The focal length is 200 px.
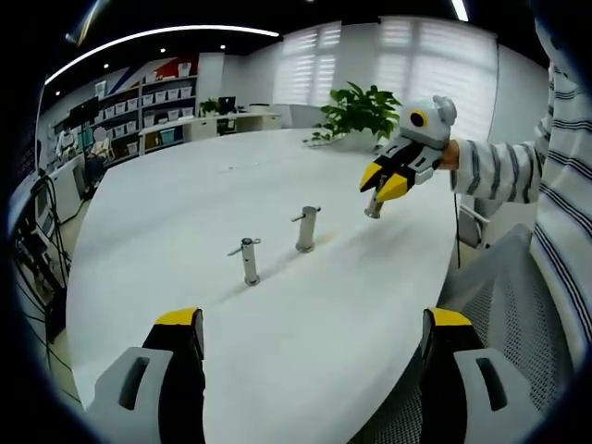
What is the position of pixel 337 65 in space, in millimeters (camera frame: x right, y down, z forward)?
(439, -2553, 2302)

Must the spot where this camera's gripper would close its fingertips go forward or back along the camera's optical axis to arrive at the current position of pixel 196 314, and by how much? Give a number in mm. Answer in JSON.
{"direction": "back", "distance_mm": 29}

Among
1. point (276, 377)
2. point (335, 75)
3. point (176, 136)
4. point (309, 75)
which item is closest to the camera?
point (276, 377)

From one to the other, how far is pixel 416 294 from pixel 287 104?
403.6 centimetres

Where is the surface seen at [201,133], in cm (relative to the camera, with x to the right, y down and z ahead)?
(-153.6, -132.4, 225.5)

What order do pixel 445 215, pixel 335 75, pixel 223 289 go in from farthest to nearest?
pixel 335 75
pixel 445 215
pixel 223 289

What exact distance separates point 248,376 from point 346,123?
96.6 centimetres

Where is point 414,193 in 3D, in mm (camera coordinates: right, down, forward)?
(327, -103, 542)

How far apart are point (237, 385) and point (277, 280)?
13.6 cm

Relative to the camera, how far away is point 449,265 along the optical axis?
28.9cm

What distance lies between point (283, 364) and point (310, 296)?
0.090 meters

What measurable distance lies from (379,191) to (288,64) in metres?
4.219

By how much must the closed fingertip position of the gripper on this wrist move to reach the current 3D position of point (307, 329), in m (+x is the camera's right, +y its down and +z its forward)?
(-0.005, 0.049, 0.070)

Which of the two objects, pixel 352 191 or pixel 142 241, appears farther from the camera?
pixel 352 191

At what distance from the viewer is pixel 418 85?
1.677 metres

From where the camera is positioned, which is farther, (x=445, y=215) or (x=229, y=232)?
(x=445, y=215)

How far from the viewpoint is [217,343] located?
0.155 meters

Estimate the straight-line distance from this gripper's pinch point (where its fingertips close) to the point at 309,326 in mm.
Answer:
87

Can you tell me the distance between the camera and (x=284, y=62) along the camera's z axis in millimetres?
2961

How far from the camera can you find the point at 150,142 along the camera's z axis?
309.8 centimetres

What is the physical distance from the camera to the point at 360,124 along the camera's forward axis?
812 millimetres

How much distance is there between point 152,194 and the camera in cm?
37.2

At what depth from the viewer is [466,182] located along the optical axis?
25.2 centimetres

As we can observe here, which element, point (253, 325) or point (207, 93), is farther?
point (207, 93)

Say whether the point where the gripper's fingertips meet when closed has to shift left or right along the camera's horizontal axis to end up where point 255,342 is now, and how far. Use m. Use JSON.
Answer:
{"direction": "left", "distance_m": 0.057}

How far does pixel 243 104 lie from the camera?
4316mm

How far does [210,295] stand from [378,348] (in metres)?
0.198
